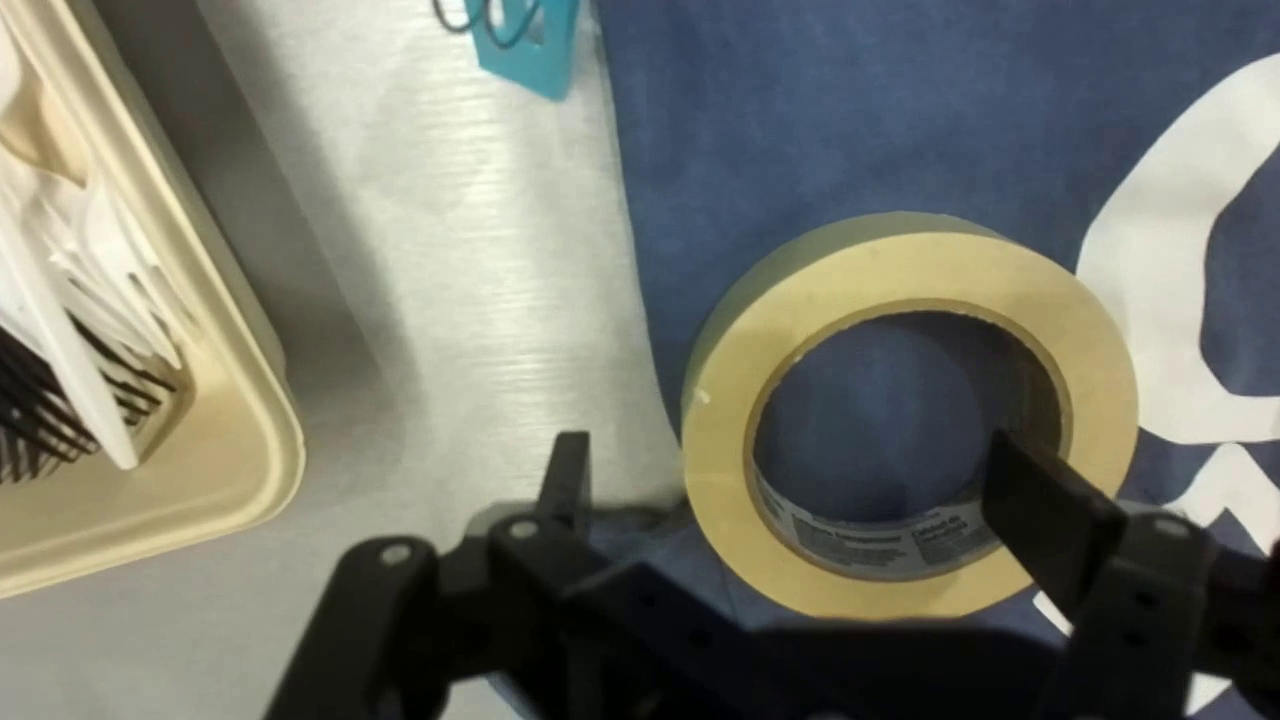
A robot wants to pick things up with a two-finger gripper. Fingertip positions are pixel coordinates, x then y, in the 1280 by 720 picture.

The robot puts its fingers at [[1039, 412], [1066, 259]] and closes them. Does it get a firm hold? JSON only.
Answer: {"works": false, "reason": "too_narrow"}

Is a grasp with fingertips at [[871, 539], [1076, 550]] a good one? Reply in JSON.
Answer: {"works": false, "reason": "finger_hits_object"}

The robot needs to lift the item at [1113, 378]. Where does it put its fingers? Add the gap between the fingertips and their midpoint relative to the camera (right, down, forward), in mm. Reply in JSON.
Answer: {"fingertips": [[973, 375], [1136, 299]], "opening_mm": 43, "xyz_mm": [107, -6, 192]}

